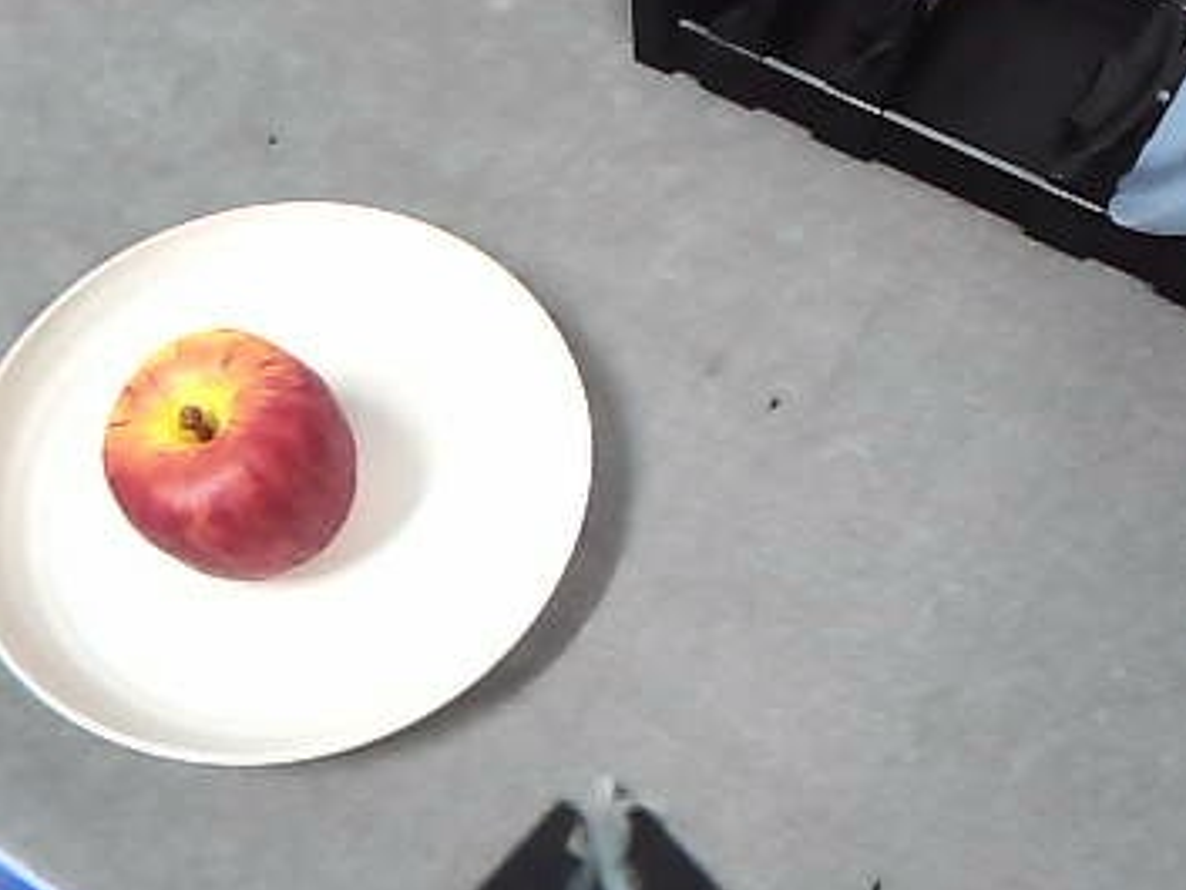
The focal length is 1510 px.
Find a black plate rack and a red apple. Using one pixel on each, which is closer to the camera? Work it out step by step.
Black plate rack: pixel (992, 45), depth ≈ 56.7 cm
Red apple: pixel (230, 451), depth ≈ 43.1 cm
Comparison: 43.1 < 56.7
Answer: red apple
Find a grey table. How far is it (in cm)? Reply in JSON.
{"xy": [925, 552], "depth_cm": 48.5}
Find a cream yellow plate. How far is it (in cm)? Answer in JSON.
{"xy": [441, 515], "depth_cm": 49.0}
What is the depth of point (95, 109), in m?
0.571
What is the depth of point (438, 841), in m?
0.450
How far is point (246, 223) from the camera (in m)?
0.522
